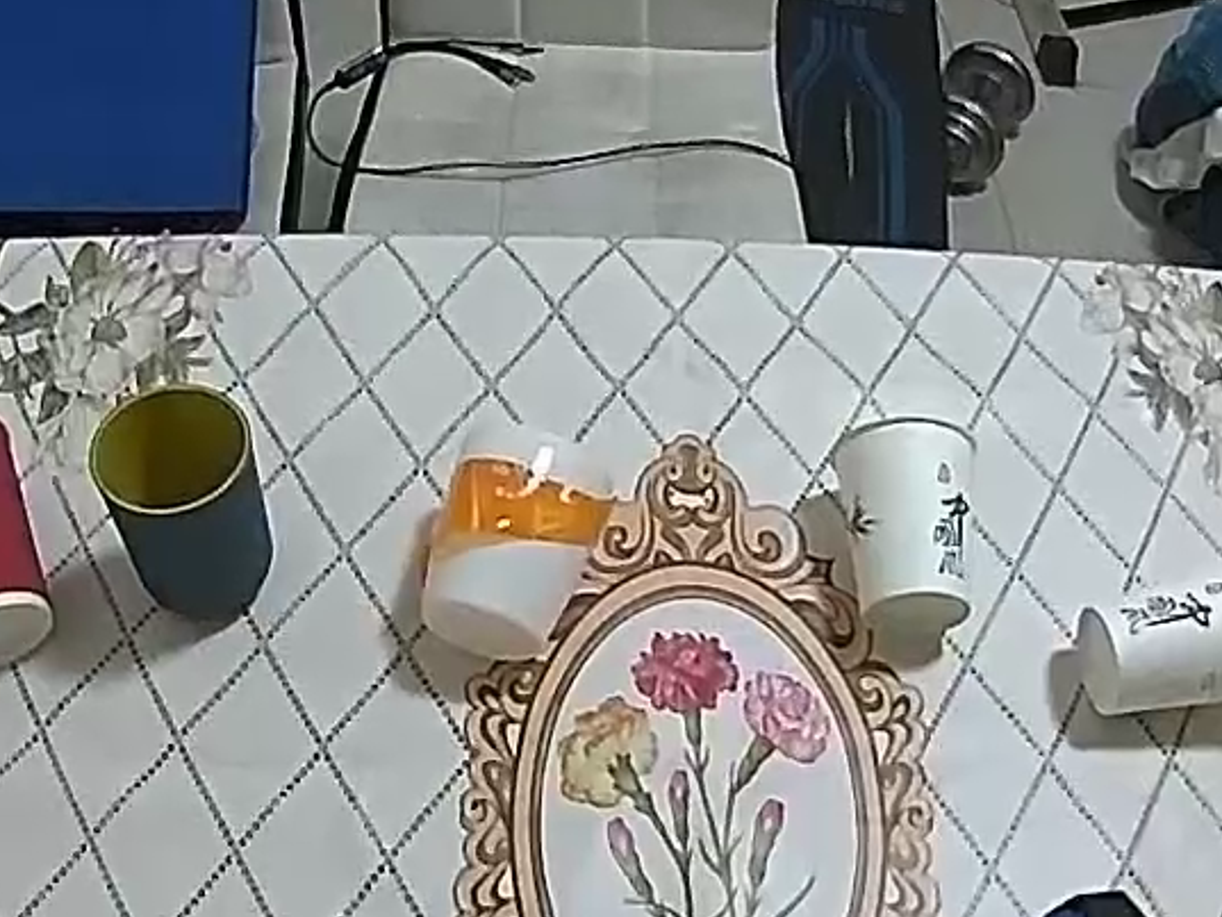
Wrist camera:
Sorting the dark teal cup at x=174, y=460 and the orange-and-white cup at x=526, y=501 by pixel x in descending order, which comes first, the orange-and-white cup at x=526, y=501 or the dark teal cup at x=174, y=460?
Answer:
The orange-and-white cup
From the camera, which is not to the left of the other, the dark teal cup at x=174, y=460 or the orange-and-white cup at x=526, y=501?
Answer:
The orange-and-white cup
